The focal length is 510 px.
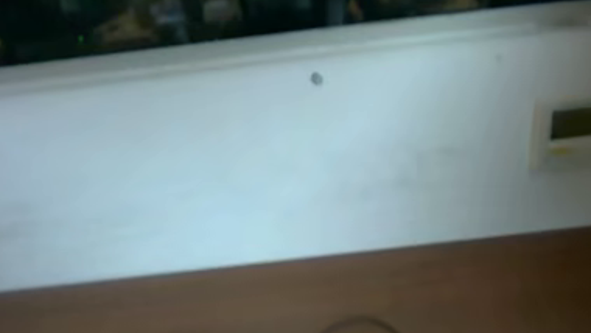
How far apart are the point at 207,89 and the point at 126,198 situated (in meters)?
0.25

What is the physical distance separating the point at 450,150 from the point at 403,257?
0.21m

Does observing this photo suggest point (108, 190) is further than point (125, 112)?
Yes

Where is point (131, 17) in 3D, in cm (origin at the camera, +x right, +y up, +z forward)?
(-24.2, 22.1, 81.0)

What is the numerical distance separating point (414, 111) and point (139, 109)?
435 mm

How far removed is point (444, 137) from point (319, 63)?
0.24 metres

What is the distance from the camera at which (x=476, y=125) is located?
808 mm

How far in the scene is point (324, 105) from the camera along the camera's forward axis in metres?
0.81

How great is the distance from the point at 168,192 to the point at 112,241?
153mm

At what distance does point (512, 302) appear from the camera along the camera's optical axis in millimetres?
746

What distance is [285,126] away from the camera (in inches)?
32.78

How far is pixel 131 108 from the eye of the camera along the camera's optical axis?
837 mm

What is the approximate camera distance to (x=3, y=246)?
0.97 meters

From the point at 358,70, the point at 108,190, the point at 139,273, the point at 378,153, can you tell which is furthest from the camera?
the point at 139,273

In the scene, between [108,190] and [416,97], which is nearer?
[416,97]

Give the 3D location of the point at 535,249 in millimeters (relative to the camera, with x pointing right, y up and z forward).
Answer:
(428, -148, 846)

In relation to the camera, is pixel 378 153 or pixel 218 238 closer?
pixel 378 153

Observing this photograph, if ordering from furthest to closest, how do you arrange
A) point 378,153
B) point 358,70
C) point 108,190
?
point 108,190
point 378,153
point 358,70

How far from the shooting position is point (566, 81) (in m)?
0.77

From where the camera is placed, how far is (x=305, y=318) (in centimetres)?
80.5

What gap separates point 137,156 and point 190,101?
13.5 centimetres

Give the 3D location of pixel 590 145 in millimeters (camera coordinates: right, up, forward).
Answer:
(495, 37, 793)

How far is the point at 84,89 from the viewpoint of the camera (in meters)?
0.83
